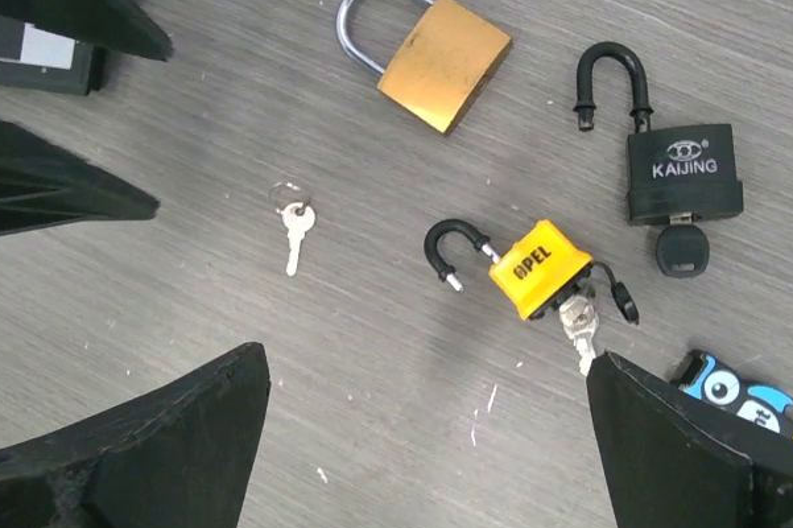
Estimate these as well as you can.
Prompt: Robot gripper question: is the padlock at (x=437, y=74) within 40 cm of the fingertips in a straight line? Reply YES or NO.
Response: YES

Prompt: To place the padlock at (x=437, y=74) at the small silver key at (x=297, y=214), which direction across the image would it travel, left or right?
Response: left

Prompt: For moving the padlock at (x=437, y=74) to the small silver key at (x=297, y=214), state the direction in the image: up or down.
Response: down

Prompt: Would the gripper's fingertips be past the small silver key at (x=297, y=214) after a 9 cm push forward? Reply YES or NO.
Response: NO

